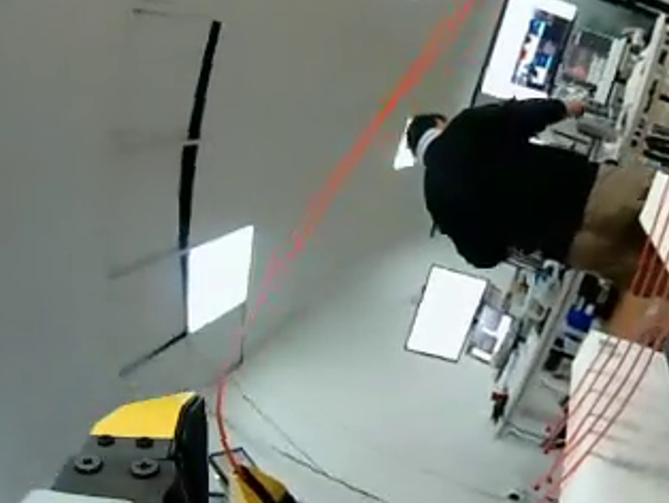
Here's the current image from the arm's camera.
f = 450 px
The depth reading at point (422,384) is 3.62 m.
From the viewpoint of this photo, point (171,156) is 2.11 m away.
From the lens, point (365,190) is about 4.44 m away.
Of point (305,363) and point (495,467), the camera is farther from point (305,363).
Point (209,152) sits 2.34 m from the camera.
